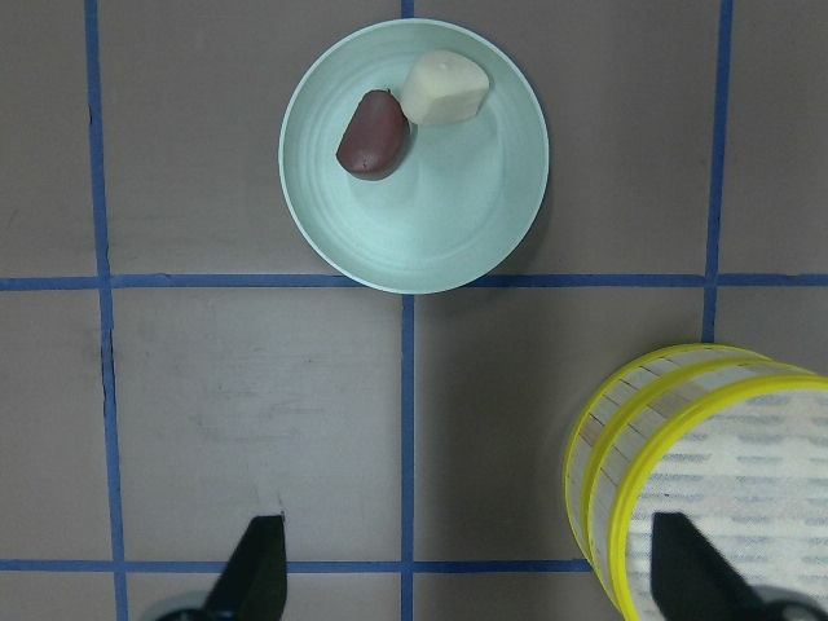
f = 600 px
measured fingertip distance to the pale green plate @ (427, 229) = 0.33 meters.
